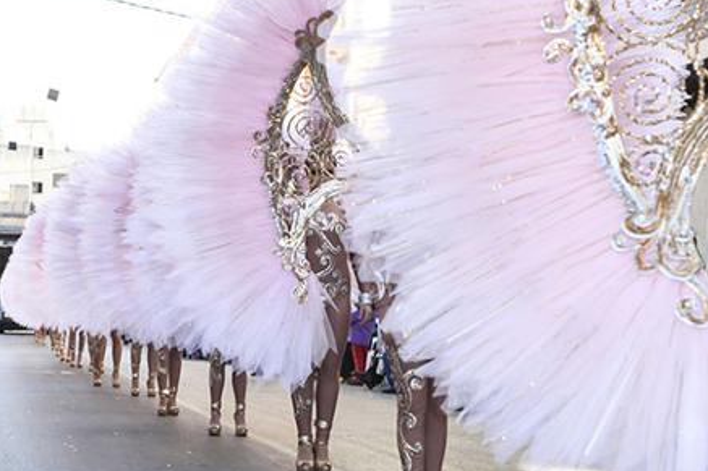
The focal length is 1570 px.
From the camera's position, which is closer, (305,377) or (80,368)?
(305,377)

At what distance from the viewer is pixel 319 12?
7.17 m

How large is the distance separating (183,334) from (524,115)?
6417 mm

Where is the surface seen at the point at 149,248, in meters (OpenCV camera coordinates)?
(-1.35, 0.09, 10.43)

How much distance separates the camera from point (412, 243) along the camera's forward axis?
12.1ft

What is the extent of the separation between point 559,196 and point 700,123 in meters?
0.37

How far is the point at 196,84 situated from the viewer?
8.26 m

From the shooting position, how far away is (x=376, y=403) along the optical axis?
54.2ft

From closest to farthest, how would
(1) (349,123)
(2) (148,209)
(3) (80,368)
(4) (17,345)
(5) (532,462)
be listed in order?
(5) (532,462) < (1) (349,123) < (2) (148,209) < (3) (80,368) < (4) (17,345)

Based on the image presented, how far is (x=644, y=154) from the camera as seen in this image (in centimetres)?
359

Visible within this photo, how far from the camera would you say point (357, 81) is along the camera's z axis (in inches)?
153

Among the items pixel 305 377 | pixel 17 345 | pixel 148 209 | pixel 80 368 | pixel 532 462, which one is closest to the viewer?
pixel 532 462

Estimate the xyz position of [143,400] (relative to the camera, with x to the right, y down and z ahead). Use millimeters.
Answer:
(-2125, 1670, 15950)

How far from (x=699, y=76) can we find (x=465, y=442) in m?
7.69

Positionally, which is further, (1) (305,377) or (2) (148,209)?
(2) (148,209)

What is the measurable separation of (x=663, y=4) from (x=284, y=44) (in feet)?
13.3

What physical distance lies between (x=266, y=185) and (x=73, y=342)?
19703mm

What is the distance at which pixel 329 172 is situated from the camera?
7.78m

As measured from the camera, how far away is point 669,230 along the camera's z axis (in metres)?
3.49

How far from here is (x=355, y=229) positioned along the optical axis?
156 inches

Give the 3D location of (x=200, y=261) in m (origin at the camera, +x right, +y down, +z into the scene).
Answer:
(-0.80, 0.14, 8.24)

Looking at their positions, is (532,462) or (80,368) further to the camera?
(80,368)

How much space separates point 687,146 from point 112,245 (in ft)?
36.5
